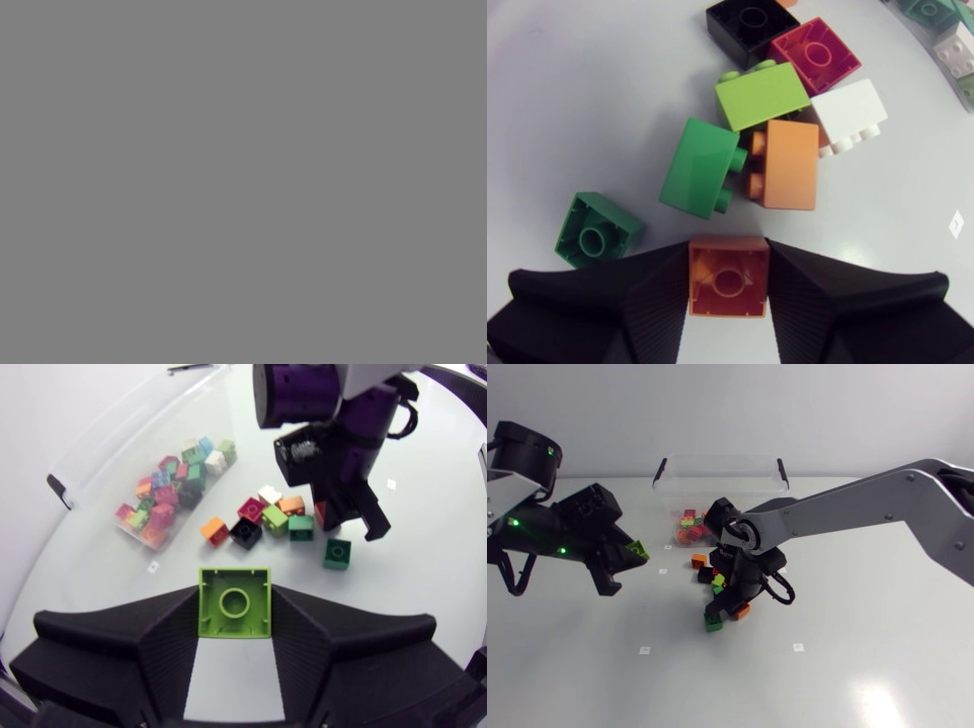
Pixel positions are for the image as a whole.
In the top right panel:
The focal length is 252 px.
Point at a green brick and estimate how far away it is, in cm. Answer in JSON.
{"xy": [701, 167], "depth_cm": 8.5}
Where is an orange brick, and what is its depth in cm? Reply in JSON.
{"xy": [728, 278], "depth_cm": 9.0}
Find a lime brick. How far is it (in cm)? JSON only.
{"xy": [762, 94], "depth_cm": 8.6}
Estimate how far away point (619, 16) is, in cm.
11.7
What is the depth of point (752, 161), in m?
0.12
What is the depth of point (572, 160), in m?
0.11
